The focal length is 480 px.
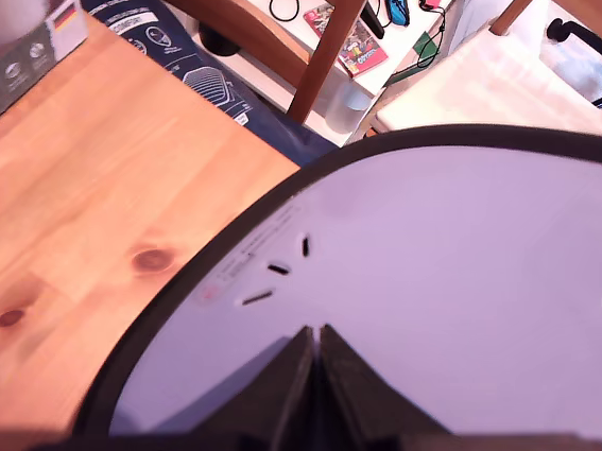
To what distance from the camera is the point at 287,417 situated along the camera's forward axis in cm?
8.6

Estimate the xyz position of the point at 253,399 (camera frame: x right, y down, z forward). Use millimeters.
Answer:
(-9, 33, 91)

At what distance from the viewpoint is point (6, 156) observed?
0.382 metres

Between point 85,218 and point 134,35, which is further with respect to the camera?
point 134,35

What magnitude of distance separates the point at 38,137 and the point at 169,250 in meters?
0.142

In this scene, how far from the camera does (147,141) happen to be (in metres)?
0.420

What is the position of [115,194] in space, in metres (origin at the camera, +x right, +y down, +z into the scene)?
(-0.153, -0.025, 0.395)

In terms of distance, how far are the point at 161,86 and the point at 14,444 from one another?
30.8cm

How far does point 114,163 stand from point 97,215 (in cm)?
4.8

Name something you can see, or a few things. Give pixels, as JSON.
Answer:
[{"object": "lid", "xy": [452, 283]}]

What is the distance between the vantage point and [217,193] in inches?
16.54

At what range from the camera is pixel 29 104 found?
1.321 feet

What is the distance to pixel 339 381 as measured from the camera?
98 mm

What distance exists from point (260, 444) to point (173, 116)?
403mm

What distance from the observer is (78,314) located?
35.5 centimetres

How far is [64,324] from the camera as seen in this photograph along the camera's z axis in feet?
1.149

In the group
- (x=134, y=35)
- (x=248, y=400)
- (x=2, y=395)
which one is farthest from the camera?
(x=134, y=35)
